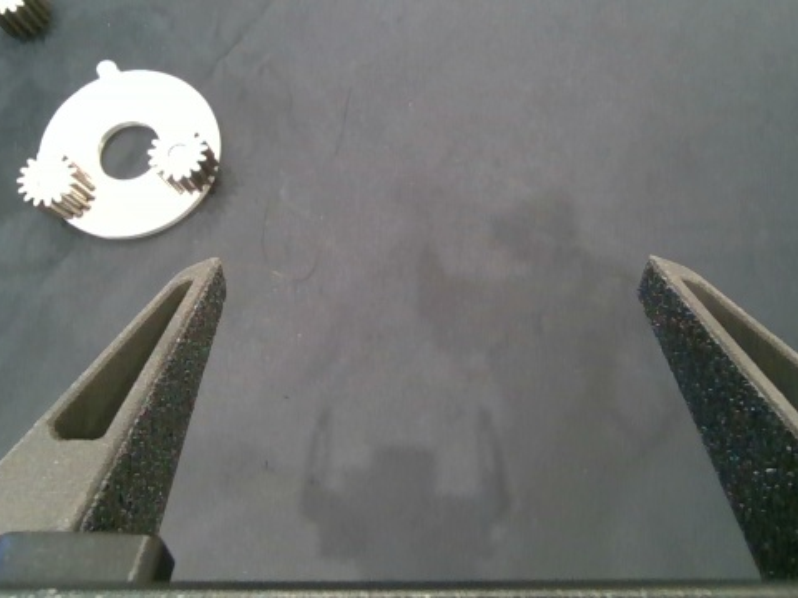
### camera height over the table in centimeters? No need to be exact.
37

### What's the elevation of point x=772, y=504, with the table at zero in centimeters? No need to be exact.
29

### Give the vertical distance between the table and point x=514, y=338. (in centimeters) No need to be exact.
0

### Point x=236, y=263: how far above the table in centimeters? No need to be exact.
0

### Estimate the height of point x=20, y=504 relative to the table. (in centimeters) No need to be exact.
30

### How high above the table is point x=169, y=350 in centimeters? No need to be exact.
28

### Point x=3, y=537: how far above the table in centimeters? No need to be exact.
31

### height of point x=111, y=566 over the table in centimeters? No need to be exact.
31

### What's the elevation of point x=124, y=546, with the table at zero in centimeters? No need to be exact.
31

